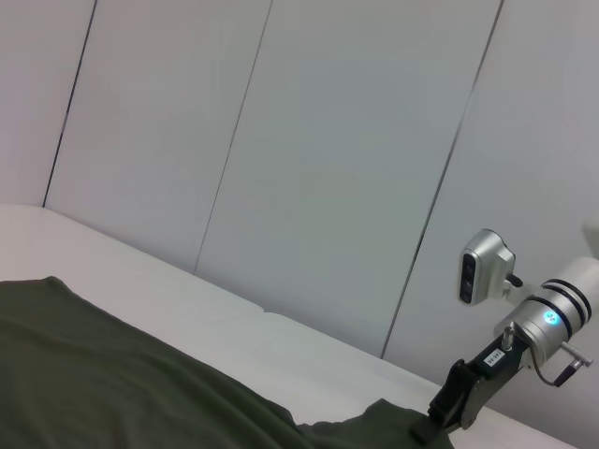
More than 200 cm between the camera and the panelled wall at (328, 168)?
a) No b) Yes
a) No
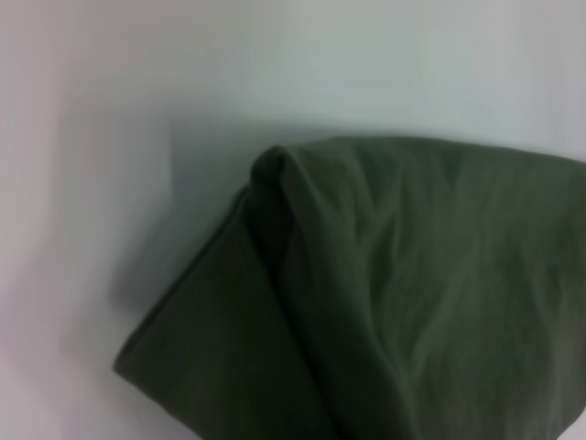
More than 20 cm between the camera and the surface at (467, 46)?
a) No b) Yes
b) Yes
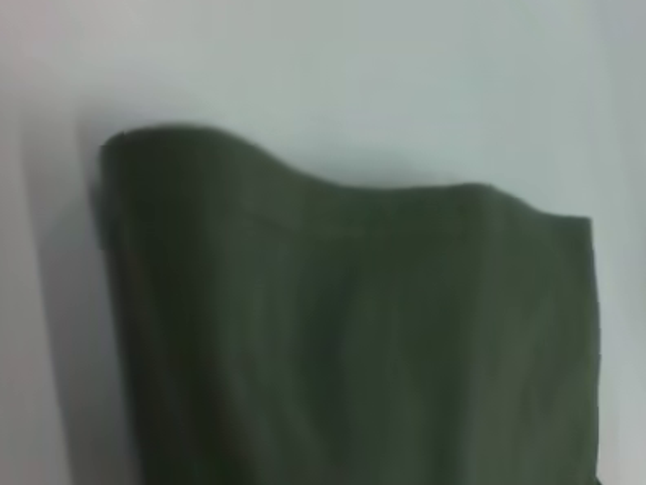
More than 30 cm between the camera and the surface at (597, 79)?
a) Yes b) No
a) Yes
